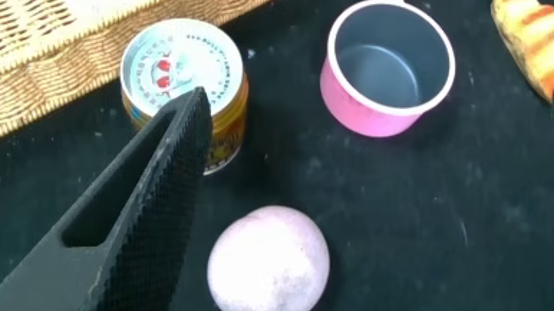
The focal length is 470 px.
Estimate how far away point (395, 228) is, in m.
0.319
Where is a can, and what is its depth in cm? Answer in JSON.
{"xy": [182, 56], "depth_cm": 24.2}
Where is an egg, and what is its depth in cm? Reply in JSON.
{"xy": [269, 268], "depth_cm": 24.6}
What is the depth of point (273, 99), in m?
0.336
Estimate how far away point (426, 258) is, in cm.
31.5
